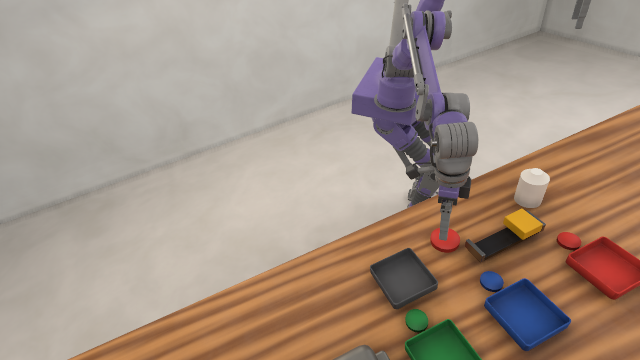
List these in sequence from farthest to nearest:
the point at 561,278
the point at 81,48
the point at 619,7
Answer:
the point at 619,7, the point at 81,48, the point at 561,278

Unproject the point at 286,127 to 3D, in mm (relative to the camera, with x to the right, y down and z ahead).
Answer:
(-292, -457, 2919)

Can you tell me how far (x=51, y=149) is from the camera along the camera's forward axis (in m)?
2.394

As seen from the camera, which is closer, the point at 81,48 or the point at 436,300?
the point at 436,300

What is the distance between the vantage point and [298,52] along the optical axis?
268.6cm

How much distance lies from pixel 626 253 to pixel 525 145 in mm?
1689

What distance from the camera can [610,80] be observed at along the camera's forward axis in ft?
8.659

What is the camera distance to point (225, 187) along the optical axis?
2.429 metres

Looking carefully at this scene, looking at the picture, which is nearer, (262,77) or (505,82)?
(262,77)

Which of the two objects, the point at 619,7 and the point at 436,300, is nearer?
the point at 436,300

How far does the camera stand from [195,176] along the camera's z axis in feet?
8.511

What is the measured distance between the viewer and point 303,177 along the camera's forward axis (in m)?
2.368

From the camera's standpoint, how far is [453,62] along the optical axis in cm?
332.5

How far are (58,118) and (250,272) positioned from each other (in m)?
1.757

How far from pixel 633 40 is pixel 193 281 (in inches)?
153.12

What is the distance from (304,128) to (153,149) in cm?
122.7

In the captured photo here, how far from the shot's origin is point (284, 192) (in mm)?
2281

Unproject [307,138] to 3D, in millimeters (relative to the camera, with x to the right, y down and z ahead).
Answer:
(-102, -338, 2734)

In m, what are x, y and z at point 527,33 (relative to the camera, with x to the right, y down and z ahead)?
(2.170, -1.532, 3.506)

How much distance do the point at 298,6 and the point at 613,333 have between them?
99.87 inches

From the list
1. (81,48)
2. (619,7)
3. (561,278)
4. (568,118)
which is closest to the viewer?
(561,278)

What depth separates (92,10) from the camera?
2048mm

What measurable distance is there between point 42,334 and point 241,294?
162.6 centimetres
